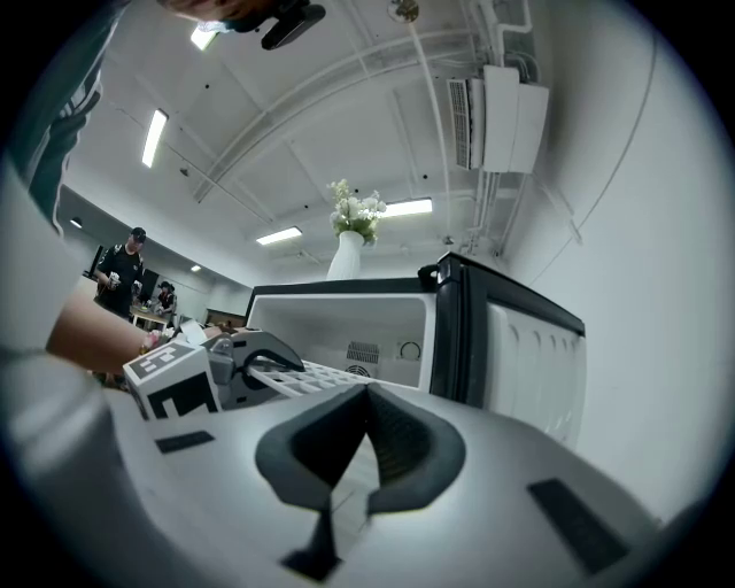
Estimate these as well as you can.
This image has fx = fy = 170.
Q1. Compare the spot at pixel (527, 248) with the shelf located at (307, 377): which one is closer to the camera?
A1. The closer one is the shelf located at (307, 377).

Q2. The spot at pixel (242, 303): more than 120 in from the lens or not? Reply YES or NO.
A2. YES

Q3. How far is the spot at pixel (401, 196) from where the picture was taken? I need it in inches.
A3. 98.9 in or so.

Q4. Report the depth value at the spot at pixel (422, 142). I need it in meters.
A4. Roughly 1.678 m.

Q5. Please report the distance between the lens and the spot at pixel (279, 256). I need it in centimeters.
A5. Maybe 455.8 cm.

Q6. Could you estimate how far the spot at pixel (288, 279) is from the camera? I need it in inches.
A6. It's 183.2 in away.

